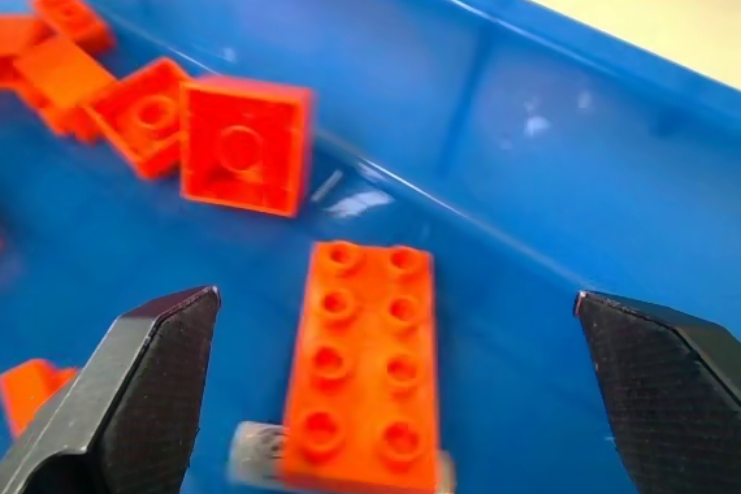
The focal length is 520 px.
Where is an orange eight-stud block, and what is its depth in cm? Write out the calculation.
Location: (358, 367)
Edge pixels: (293, 366), (436, 373)
Size in the image = √((436 − 293)² + (373 − 366)²) = 143 px
Real size ≈ 3.3 cm
Depth = focal length × real size ÷ size in the image = 520 × 3.3 ÷ 143 = 12.0 cm
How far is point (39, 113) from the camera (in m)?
0.175
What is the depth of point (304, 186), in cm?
16.3
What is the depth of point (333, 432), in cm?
11.0
